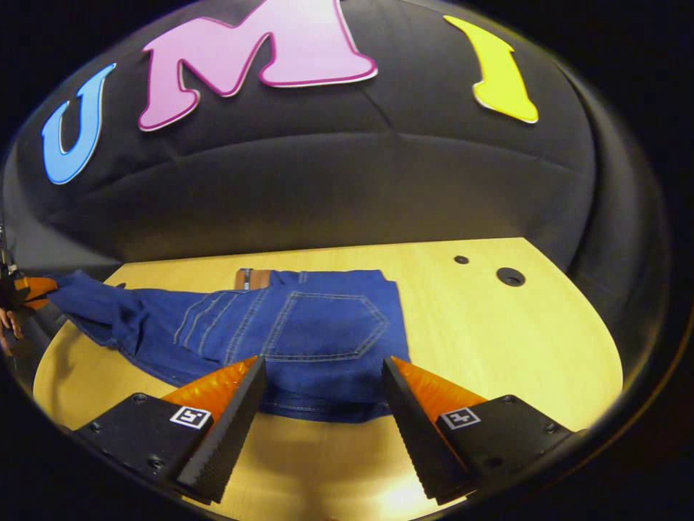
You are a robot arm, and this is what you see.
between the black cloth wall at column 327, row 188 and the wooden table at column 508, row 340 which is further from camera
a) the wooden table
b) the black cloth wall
b
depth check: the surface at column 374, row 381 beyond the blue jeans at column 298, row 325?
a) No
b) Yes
a
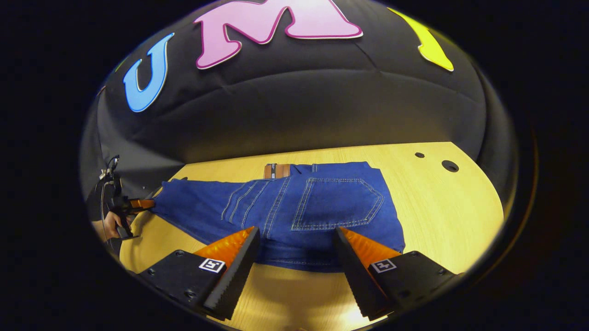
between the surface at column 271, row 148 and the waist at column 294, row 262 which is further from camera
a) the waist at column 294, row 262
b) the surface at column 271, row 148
b
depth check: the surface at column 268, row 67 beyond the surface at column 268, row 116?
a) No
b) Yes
a
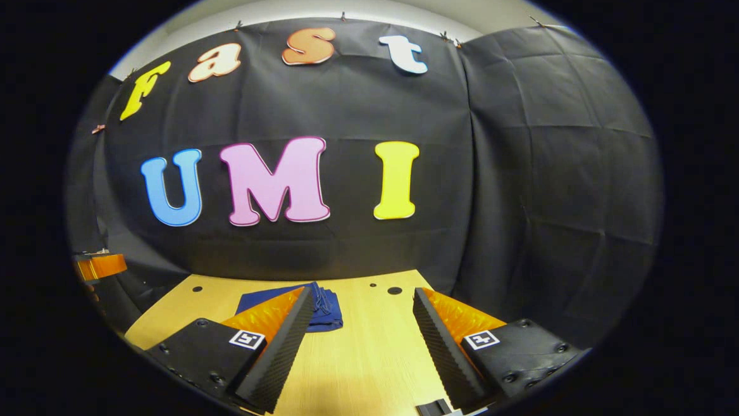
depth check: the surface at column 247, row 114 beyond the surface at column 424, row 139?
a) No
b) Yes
a
